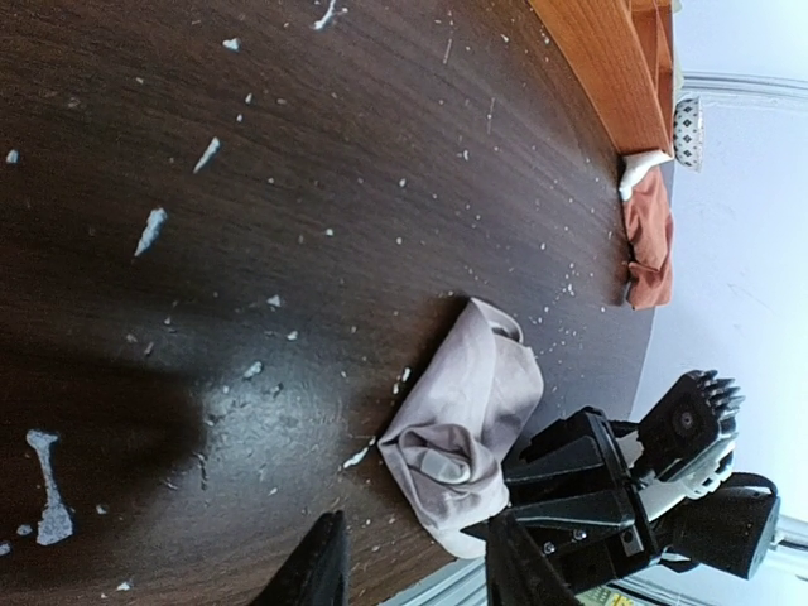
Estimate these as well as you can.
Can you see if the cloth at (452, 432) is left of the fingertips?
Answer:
No.
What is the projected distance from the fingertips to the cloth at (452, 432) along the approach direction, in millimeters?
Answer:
61 millimeters or so.
